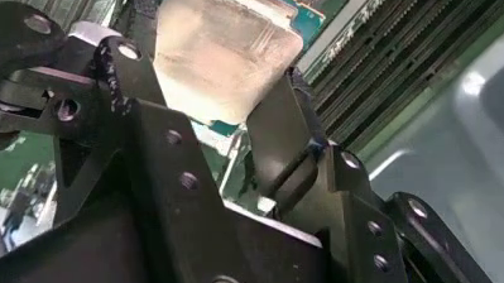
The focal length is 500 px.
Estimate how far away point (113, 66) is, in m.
0.105
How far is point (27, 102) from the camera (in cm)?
10.1
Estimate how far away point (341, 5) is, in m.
0.175
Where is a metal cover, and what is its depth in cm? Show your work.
Location: (228, 42)
Edges: (158, 18), (276, 78)
Span in pixels = sqrt((276 - 158)^2 + (78 - 18)^2) = 132 px
Real span: about 4.0 cm
Depth = focal length * real span / span in pixels = 500 * 4.0 / 132 = 15.2 cm
